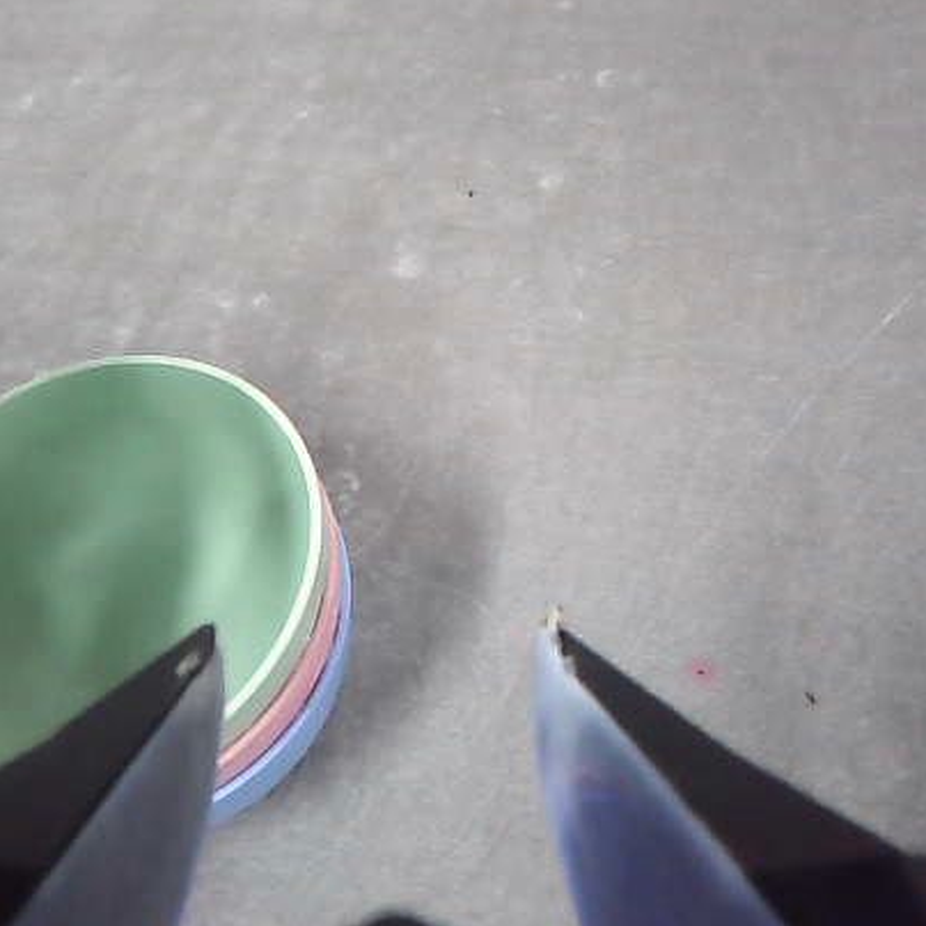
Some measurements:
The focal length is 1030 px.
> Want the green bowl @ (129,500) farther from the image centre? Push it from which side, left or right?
Right.
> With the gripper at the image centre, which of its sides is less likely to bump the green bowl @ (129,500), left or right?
Right.
